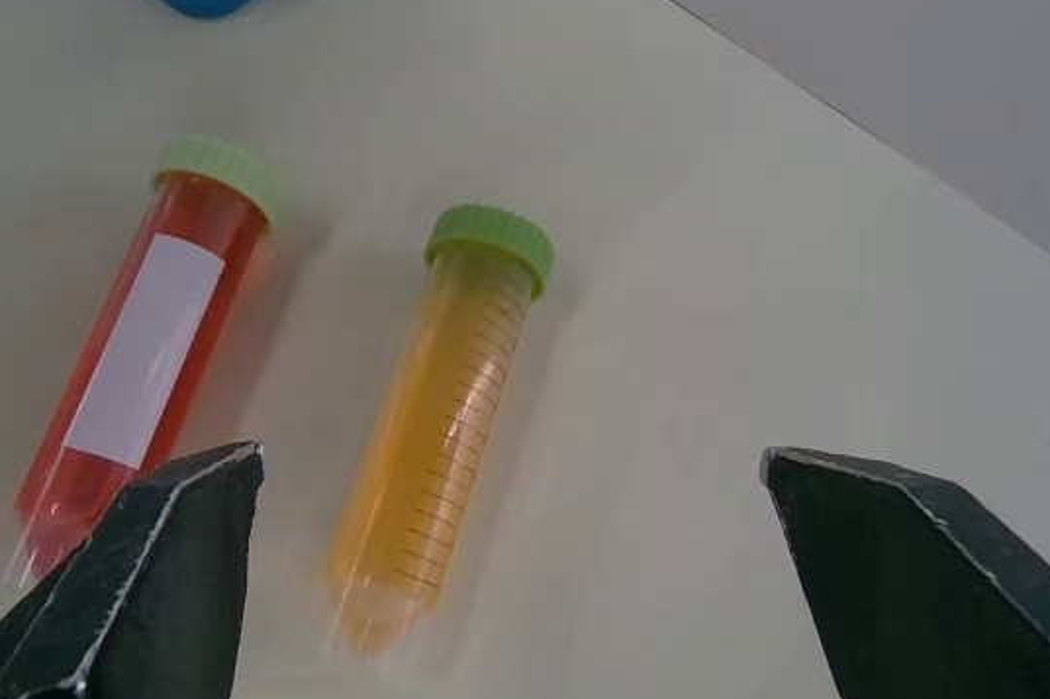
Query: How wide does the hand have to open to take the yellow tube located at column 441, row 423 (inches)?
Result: 1.0 in
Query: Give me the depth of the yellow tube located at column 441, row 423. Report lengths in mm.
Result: 184 mm
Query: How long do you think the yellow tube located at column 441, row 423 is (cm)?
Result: 11.4 cm
